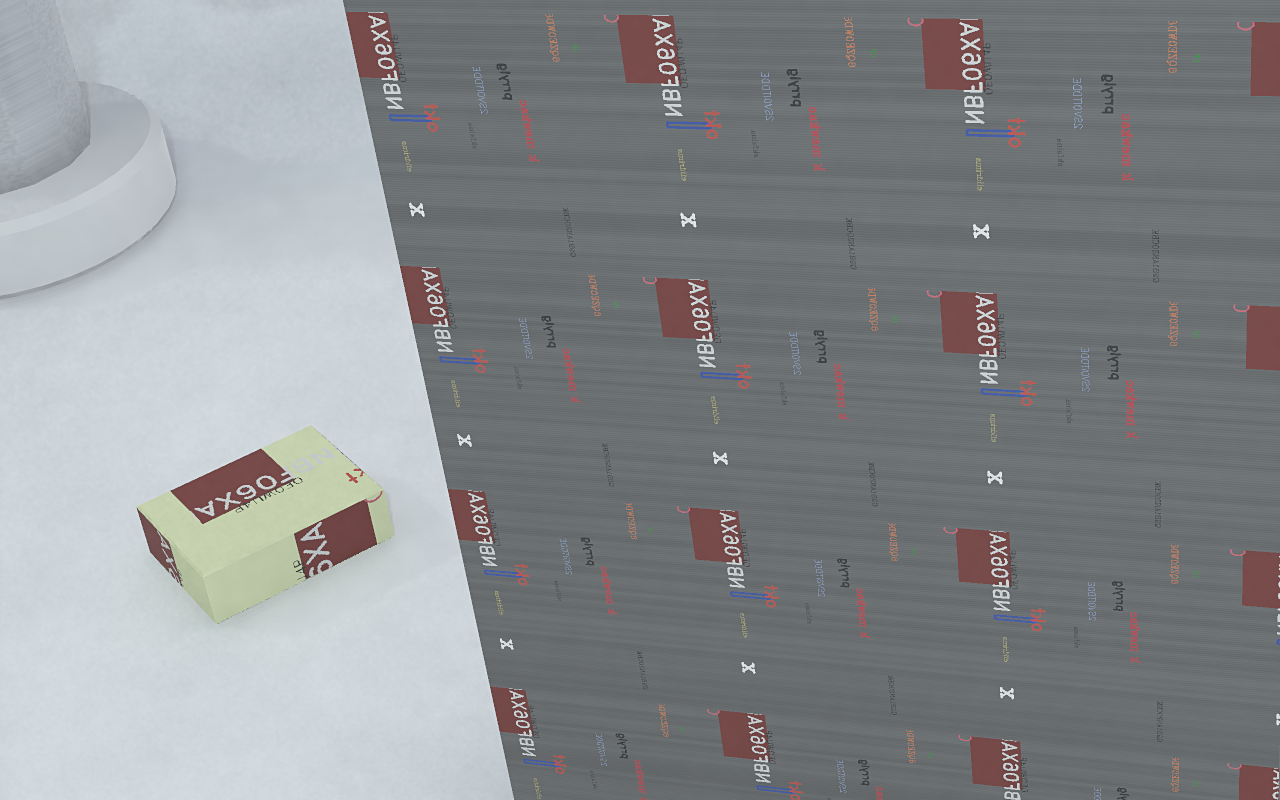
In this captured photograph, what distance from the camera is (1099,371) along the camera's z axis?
542 millimetres

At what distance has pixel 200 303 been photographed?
0.982 m

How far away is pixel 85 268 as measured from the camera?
1009 mm

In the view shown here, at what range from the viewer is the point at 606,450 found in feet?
1.962

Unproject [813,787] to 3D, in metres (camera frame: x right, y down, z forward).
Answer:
(0.047, 0.104, 0.645)

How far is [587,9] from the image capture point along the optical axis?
0.527 m

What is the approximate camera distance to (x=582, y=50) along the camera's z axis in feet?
1.749

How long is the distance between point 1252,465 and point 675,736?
0.183m

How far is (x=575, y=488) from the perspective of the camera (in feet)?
1.995

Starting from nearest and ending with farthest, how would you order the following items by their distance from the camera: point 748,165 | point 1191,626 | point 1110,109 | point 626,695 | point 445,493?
1. point 1110,109
2. point 748,165
3. point 1191,626
4. point 626,695
5. point 445,493

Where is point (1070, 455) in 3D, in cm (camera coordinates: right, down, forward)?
(10.0, 1.3, 55.8)

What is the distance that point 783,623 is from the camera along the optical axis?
2.015ft

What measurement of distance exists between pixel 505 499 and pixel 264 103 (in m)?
0.557

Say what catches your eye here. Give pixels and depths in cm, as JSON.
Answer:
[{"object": "box", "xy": [265, 523], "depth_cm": 81.0}]

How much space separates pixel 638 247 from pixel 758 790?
6.79 inches

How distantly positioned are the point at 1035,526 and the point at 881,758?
9.2 cm

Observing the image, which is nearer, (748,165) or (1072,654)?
(748,165)

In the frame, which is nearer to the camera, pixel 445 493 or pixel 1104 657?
pixel 1104 657
